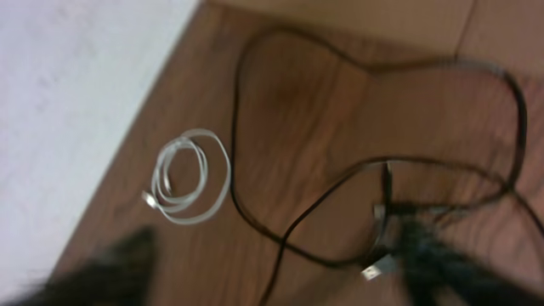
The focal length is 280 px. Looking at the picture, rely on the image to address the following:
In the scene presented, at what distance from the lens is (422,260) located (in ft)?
0.257

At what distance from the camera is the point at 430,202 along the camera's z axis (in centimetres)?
27.6

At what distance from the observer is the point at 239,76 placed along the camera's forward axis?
41.5cm

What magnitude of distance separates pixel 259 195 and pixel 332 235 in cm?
10.3

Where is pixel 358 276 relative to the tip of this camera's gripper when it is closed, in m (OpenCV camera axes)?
(0.093, 0.096, 0.192)

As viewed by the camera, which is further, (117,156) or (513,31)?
(117,156)

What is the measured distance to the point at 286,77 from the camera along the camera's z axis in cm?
38.1

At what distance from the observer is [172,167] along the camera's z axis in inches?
16.75

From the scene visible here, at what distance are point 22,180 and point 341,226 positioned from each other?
1.451ft

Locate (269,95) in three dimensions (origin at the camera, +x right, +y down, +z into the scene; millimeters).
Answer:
(-1, -78, 385)

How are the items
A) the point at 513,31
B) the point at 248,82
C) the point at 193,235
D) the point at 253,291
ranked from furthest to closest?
the point at 248,82
the point at 193,235
the point at 253,291
the point at 513,31

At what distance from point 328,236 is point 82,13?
427mm

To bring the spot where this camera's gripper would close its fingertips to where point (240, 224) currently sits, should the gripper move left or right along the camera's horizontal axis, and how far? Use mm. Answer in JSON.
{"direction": "left", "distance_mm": 38}

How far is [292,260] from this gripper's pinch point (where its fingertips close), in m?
0.243

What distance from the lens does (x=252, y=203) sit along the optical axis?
0.356 metres

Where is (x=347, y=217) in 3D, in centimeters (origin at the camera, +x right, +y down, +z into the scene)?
(8.6, 7.3, 30.5)

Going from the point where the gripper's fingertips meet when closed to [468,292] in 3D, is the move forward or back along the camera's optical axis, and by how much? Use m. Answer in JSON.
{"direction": "back", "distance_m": 0.034}

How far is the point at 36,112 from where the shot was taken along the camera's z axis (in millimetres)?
370

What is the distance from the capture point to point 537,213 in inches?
9.49

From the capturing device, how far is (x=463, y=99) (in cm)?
28.6

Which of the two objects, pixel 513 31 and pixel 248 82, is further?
pixel 248 82

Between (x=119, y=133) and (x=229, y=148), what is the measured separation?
0.224 metres

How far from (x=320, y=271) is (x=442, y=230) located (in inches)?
5.11

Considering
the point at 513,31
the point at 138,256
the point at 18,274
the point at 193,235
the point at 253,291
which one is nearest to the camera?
the point at 138,256

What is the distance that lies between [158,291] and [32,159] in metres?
0.259

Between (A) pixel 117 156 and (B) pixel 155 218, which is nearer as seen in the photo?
(B) pixel 155 218

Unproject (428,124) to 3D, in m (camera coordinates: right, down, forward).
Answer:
(0.171, -0.029, 0.294)
